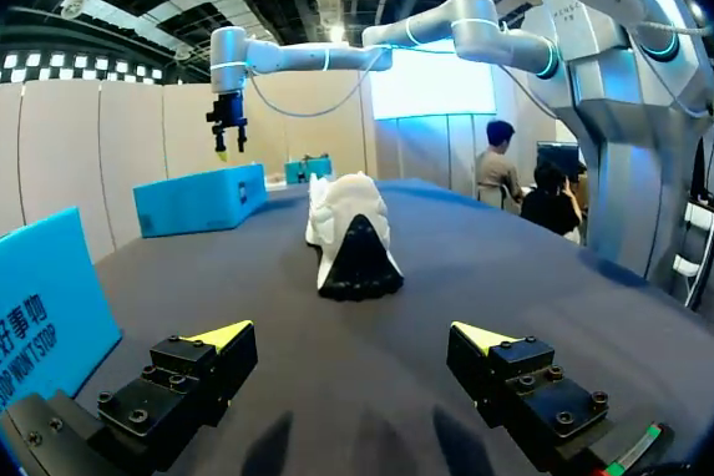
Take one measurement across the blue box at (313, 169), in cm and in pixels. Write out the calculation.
True size: about 34.7 cm
Opposite edges: (286, 173), (332, 167)
Size in pixels = sqrt((332 - 286)^2 + (173 - 167)^2) = 46 px
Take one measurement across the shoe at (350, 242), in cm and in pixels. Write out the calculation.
True size: about 12.1 cm
Opposite edges: (336, 180), (363, 298)
Size in pixels = sqrt((363 - 336)^2 + (298 - 180)^2) = 121 px
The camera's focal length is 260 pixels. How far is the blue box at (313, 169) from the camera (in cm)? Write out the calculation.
Distance = focal length * true size / size in pixels = 260 * 34.7 / 46 = 196.1 cm
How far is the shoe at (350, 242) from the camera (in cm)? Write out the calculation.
Distance = focal length * true size / size in pixels = 260 * 12.1 / 121 = 26.0 cm
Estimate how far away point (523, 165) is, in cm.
227.5
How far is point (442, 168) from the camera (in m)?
2.338
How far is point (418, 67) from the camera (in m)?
1.841
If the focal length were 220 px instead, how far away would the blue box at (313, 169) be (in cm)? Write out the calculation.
Distance = focal length * true size / size in pixels = 220 * 34.7 / 46 = 166.0 cm
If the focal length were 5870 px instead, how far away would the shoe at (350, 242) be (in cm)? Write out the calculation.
Distance = focal length * true size / size in pixels = 5870 * 12.1 / 121 = 587.0 cm
